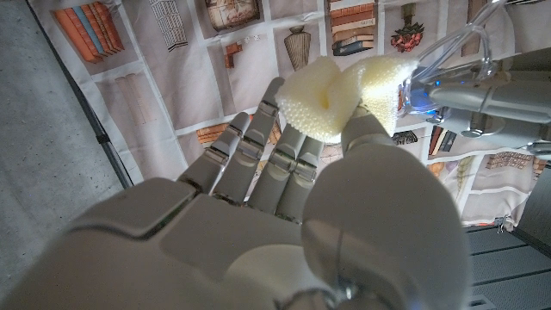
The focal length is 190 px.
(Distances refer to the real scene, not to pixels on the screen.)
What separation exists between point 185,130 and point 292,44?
1.360ft

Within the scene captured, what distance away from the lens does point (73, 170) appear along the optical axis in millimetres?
585

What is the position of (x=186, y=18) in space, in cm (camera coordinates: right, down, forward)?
(-24.5, -35.0, 50.6)

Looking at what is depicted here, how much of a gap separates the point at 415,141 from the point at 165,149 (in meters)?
0.871

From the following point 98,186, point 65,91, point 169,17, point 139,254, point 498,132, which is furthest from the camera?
point 98,186

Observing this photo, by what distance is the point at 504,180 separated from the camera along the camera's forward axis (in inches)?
29.47

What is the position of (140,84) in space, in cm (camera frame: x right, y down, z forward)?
(-40.5, -20.8, 56.0)

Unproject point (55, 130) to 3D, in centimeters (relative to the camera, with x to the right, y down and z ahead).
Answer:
(-63.7, -8.2, 54.5)

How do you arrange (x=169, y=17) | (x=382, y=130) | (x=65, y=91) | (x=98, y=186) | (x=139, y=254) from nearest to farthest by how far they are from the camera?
(x=139, y=254)
(x=382, y=130)
(x=169, y=17)
(x=65, y=91)
(x=98, y=186)

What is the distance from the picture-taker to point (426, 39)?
0.568m

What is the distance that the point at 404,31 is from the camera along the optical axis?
55.8 centimetres

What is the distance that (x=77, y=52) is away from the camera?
517mm

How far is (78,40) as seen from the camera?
0.506m

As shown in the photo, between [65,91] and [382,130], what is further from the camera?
[65,91]

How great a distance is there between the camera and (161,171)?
0.680 m

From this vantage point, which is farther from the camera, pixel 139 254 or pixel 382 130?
pixel 382 130

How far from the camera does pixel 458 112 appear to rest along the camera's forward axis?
0.497 ft

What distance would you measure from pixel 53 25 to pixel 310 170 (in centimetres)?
75.6

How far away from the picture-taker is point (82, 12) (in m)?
0.486

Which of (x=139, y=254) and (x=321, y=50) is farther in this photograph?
(x=321, y=50)

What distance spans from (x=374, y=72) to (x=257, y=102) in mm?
526

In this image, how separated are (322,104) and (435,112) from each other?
12.0cm
